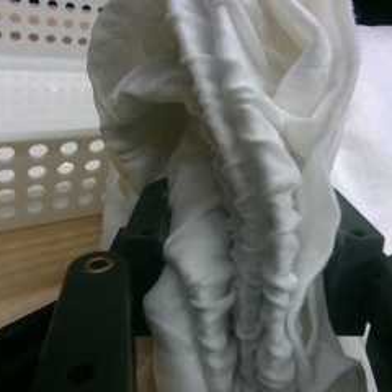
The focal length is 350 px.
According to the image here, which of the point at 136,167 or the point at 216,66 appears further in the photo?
the point at 136,167

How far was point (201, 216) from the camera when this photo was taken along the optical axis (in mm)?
81

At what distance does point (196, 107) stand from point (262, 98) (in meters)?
0.01

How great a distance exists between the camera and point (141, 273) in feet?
0.26

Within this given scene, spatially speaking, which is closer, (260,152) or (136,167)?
(260,152)

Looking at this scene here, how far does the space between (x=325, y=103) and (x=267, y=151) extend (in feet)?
0.06

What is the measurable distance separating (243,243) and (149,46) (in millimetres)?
52

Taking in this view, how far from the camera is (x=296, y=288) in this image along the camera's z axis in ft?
0.24

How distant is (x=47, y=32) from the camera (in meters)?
0.32

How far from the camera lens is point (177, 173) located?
90 millimetres

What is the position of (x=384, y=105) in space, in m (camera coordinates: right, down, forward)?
(0.072, -0.034, 0.132)

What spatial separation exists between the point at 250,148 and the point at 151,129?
3.8cm

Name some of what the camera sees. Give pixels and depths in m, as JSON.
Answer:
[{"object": "cloth", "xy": [242, 245], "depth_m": 0.075}]

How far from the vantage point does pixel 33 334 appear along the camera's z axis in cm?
6.8

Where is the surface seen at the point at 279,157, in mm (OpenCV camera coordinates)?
(17, -8, 70)

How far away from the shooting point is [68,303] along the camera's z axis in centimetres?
6.2

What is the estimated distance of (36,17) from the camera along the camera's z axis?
1.016ft

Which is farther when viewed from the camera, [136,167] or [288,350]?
[136,167]
